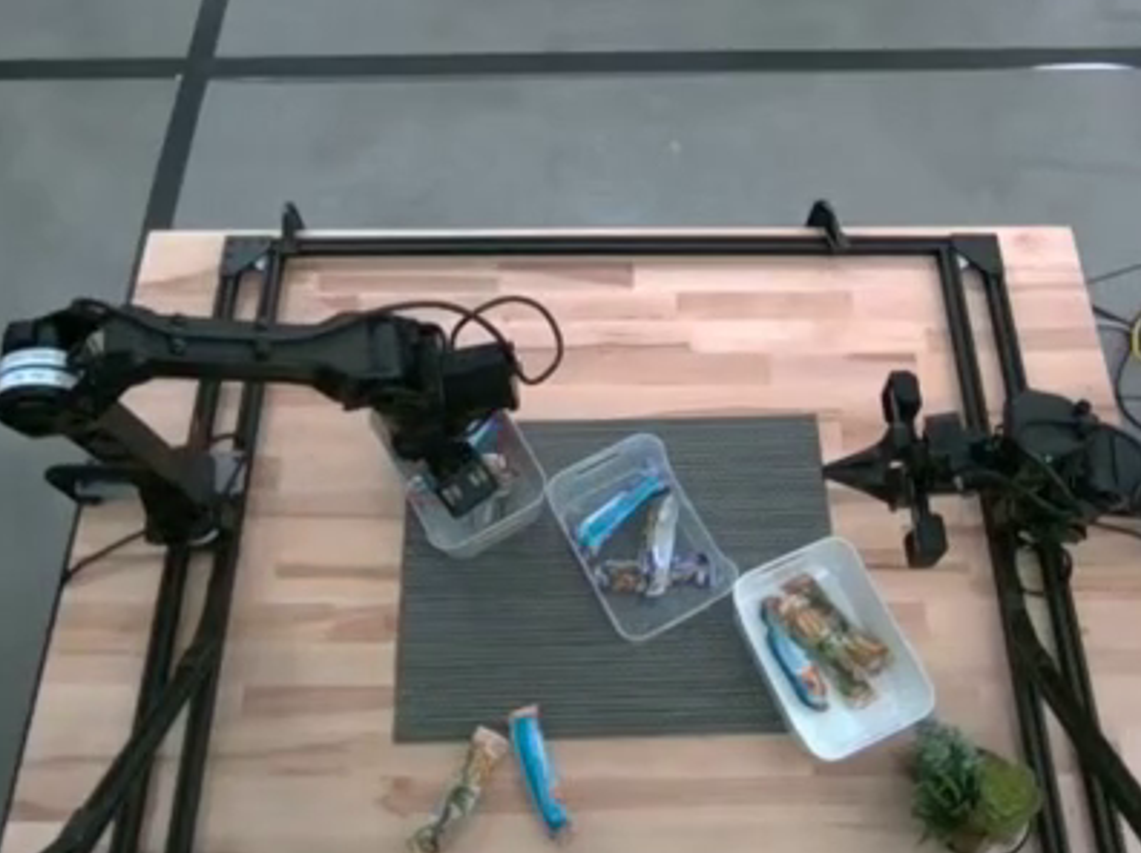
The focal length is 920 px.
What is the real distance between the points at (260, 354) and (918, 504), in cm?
60.5
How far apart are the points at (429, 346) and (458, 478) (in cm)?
15.1
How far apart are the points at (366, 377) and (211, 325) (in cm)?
12.2
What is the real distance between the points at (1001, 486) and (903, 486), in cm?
9.7
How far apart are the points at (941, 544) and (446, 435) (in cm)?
46.9
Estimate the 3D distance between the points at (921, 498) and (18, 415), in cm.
76.2
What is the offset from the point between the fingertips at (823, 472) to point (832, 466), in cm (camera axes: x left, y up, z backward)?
-0.7, 0.6, 0.5
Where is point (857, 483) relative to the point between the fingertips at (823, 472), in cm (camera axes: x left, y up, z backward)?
-3.1, -1.0, 0.8
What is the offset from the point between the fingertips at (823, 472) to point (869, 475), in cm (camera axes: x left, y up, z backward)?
-3.9, -0.1, 1.9
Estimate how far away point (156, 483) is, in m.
0.866
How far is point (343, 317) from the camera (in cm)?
74.5
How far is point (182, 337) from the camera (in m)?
0.686
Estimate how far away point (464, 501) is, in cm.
86.8
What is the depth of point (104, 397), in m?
0.681
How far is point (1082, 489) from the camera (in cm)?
82.6
